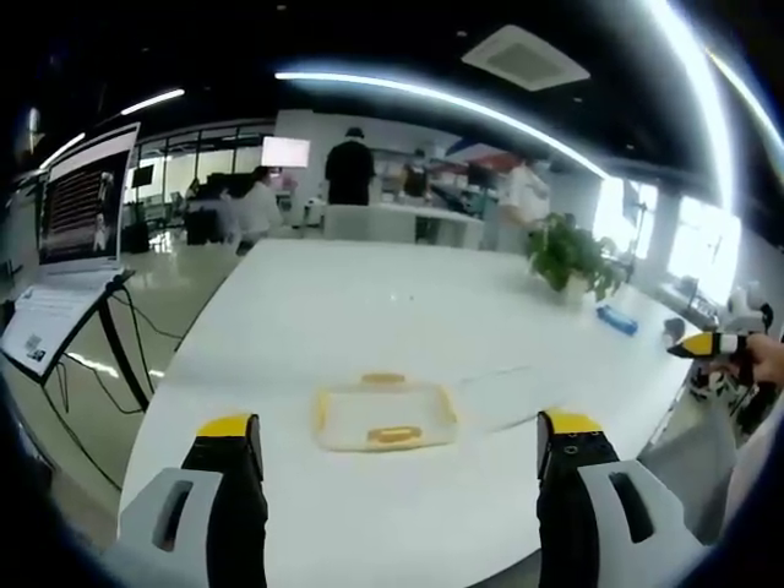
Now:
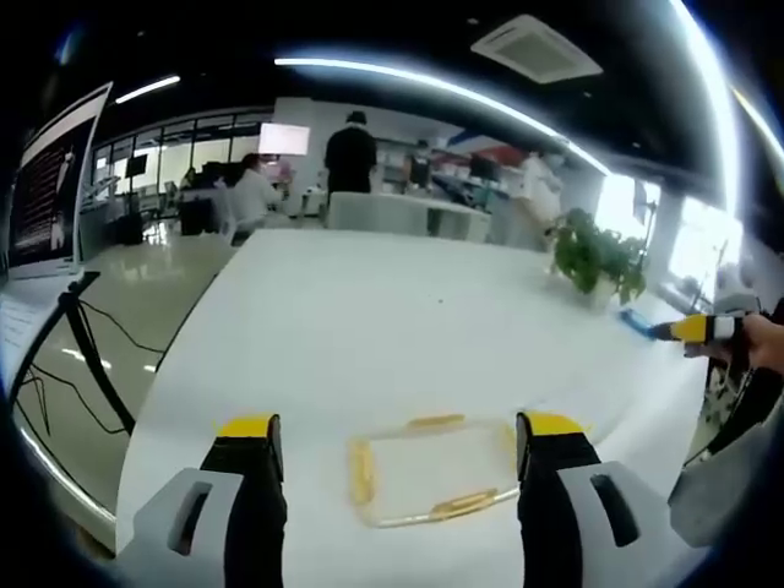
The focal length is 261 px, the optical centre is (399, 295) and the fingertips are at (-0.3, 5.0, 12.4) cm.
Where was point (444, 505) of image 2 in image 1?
[375, 433]
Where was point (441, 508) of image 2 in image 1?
[374, 437]
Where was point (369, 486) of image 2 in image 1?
[323, 419]
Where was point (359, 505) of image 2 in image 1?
[315, 432]
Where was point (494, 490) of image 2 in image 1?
[418, 429]
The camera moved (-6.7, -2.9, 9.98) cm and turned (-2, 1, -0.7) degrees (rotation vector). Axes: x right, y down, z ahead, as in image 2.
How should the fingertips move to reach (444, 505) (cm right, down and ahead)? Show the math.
In image 1: (375, 433)
Lens distortion: too large to triangulate
Depth ≈ 15.7 cm
Right of the camera ≈ 3.6 cm
Down from the camera ≈ 16.8 cm
Offset = (right, down, depth) - fingertips = (3.6, 16.8, 15.7) - (-0.3, 5.0, 12.4) = (3.9, 11.8, 3.3) cm
Between the fingers? no
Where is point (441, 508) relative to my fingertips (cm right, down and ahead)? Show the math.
In image 1: (374, 437)
Lens distortion: too large to triangulate
Depth ≈ 15.8 cm
Right of the camera ≈ 3.4 cm
Down from the camera ≈ 17.4 cm
Offset = (right, down, depth) - fingertips = (3.4, 17.4, 15.8) - (-0.3, 5.0, 12.4) = (3.7, 12.4, 3.4) cm
Between the fingers? no
